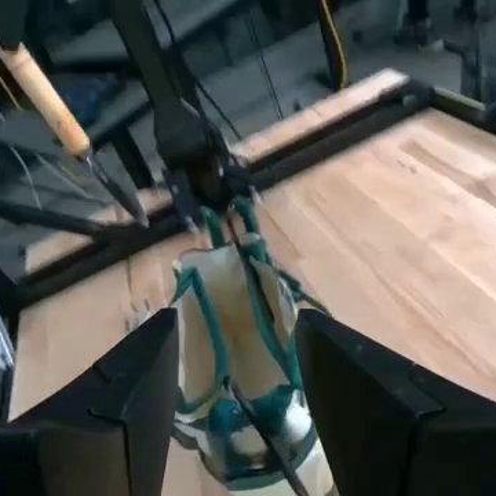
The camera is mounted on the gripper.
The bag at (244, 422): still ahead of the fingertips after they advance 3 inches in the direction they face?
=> Yes.
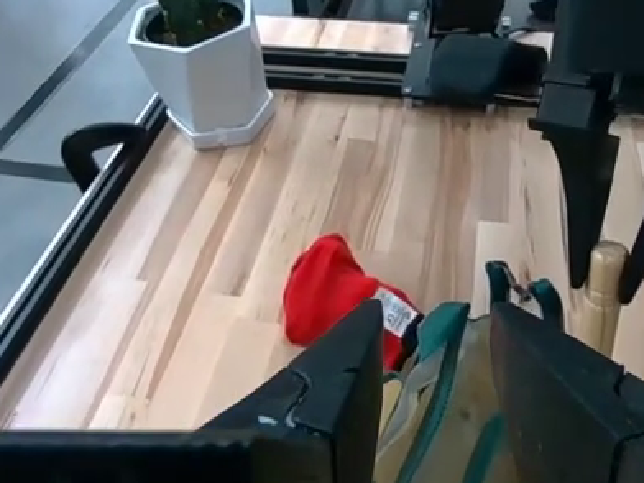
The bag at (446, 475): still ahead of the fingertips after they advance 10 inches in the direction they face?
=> No.
